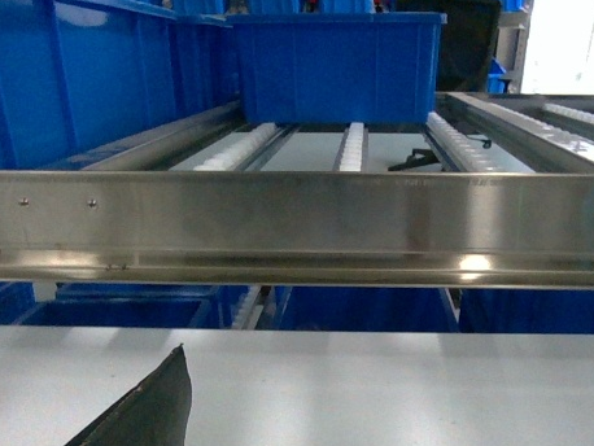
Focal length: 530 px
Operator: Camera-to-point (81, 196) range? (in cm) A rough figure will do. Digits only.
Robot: 43
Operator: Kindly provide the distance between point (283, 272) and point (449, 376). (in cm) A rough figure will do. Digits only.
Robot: 17
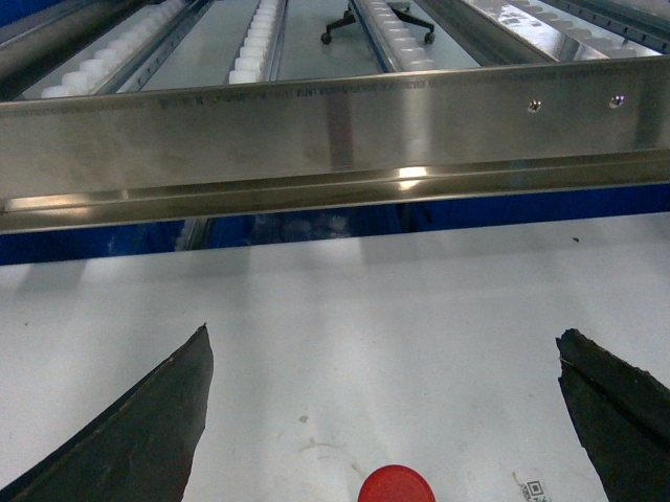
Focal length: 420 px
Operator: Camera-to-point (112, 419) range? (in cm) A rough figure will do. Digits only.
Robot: 7
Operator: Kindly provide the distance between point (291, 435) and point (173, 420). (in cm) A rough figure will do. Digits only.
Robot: 23
